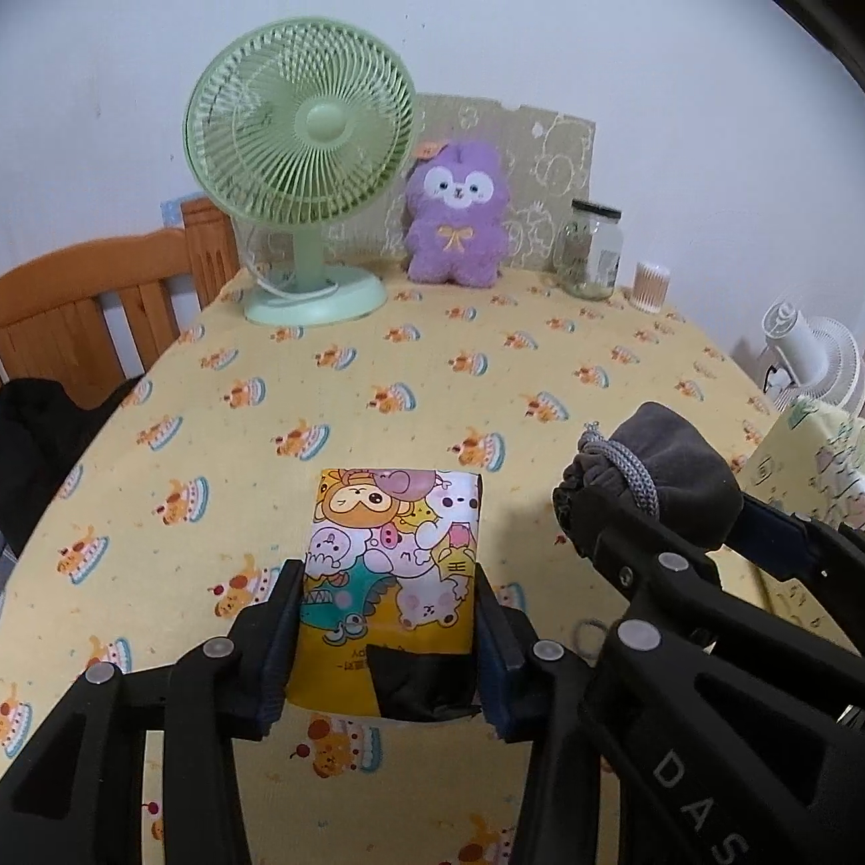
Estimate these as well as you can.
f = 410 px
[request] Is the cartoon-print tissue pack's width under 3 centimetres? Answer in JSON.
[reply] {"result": false}
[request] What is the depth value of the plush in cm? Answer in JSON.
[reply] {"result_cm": 44.0}
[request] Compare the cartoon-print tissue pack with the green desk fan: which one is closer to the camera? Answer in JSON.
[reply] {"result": "cartoon-print tissue pack"}
